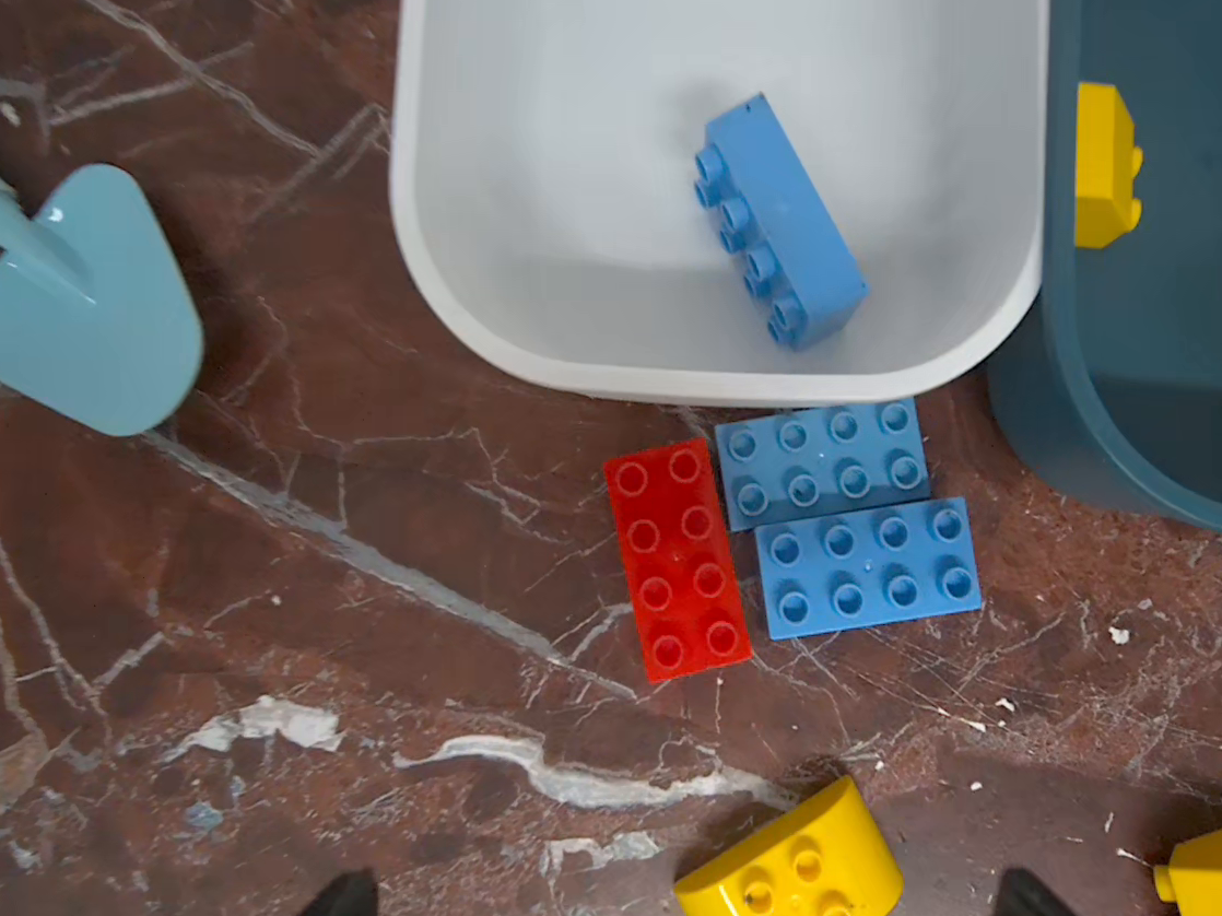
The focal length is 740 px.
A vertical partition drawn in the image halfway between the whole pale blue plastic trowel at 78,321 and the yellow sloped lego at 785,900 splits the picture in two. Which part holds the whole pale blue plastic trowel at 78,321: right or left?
left

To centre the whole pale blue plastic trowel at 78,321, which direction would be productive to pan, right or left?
left

